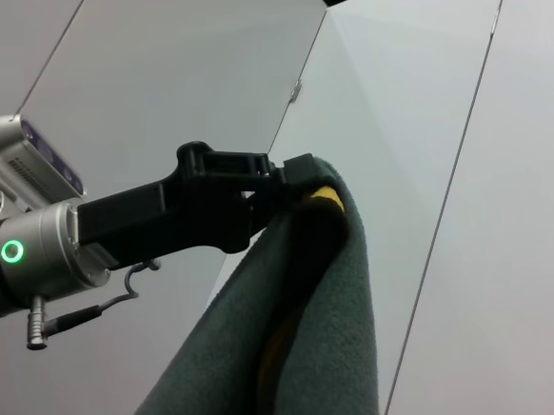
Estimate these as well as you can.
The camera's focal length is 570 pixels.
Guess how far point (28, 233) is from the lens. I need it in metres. Close to 0.294 m.
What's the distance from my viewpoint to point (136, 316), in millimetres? About 839 mm from the camera.
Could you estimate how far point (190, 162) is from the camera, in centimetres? Roughly 27.9 cm.
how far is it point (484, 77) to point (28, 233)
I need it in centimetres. Estimated: 65.9 cm.
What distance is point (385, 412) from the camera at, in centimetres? 61.7 cm or so.
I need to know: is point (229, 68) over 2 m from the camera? no
